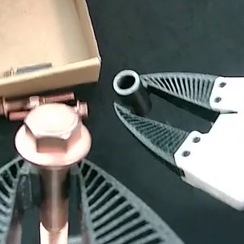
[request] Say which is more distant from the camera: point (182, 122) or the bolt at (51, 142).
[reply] Farther: point (182, 122)
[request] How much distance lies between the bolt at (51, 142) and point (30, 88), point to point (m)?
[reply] It comes to 0.252 metres.
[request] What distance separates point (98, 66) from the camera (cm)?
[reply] Roughly 34.3 centimetres from the viewpoint.
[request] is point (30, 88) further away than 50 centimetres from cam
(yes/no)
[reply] No.
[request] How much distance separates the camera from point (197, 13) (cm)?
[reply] It's 41.4 centimetres away.
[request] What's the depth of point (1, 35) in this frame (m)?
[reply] Estimated at 0.373 metres.
